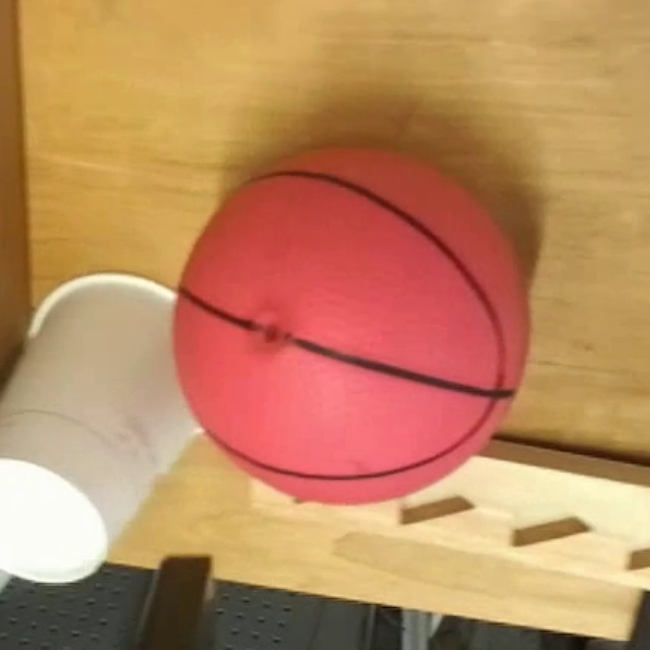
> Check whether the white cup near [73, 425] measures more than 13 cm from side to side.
no
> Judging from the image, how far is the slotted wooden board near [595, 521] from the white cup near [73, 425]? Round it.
My estimate is 21 cm.
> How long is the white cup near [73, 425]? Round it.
It measures roughly 13 cm.
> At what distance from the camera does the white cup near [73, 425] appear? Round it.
That's 40 cm.
